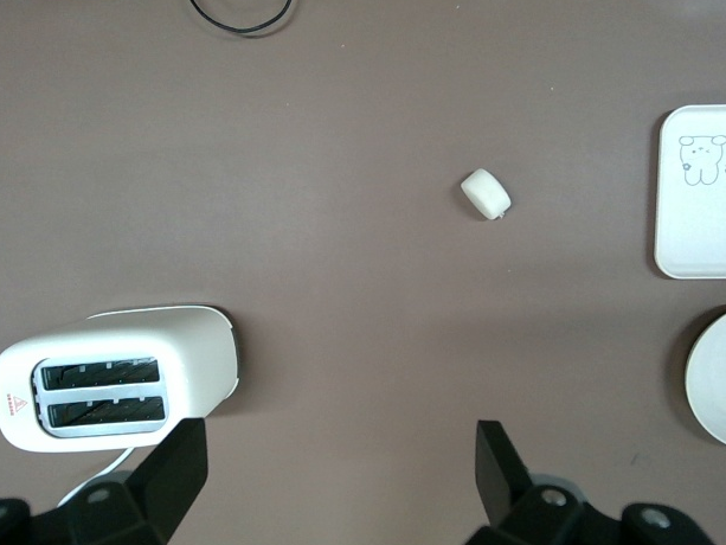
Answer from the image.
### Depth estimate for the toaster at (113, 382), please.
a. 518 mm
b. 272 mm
a.

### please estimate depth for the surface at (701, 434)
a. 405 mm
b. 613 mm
b.

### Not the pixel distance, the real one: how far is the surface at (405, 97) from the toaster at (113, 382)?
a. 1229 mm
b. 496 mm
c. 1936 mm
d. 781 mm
b.

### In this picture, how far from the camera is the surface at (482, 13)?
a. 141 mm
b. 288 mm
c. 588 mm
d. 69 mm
c.

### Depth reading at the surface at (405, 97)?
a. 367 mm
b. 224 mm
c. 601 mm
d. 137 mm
c.

